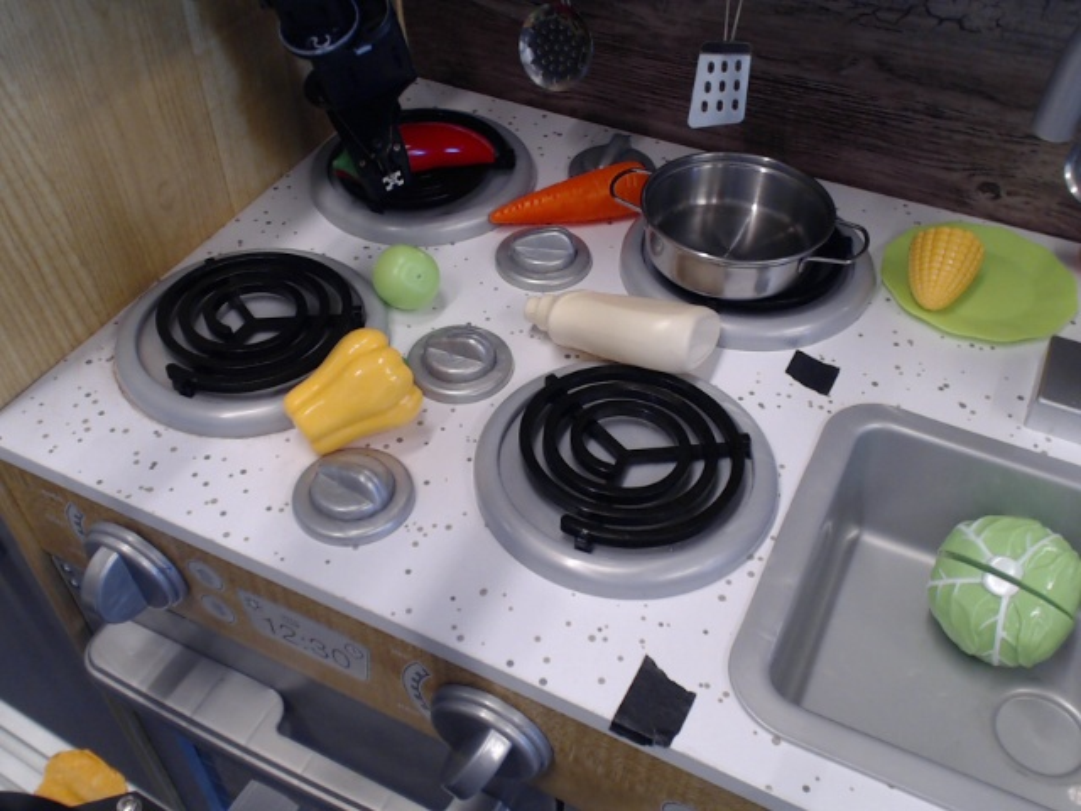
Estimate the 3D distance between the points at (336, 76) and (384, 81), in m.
0.03
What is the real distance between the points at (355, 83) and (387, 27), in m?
0.04
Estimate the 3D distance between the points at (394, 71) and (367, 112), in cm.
2.5
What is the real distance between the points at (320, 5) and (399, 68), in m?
0.06
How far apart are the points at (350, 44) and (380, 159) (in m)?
0.06
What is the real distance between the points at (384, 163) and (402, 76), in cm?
4.7
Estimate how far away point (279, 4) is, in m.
0.47
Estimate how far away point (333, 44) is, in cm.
49.2
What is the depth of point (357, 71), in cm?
51.6
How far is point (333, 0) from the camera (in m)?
0.47
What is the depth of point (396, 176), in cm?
53.8
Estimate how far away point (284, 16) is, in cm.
48.1
